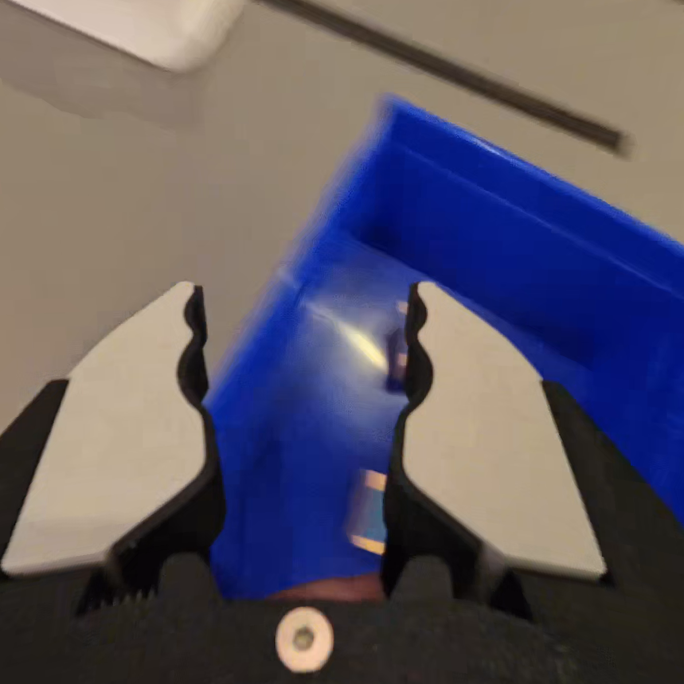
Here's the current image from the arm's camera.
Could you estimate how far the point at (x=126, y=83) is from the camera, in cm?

32.9

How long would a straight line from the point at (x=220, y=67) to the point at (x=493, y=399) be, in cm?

36.1

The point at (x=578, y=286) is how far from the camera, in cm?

28.8

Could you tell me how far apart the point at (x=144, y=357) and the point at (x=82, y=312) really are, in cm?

23.8

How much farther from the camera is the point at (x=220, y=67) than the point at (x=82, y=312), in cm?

5.2

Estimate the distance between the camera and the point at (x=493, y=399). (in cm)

8.9

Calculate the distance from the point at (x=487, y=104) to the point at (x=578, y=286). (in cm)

18.0

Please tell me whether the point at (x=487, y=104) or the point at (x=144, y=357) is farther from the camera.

point at (x=487, y=104)

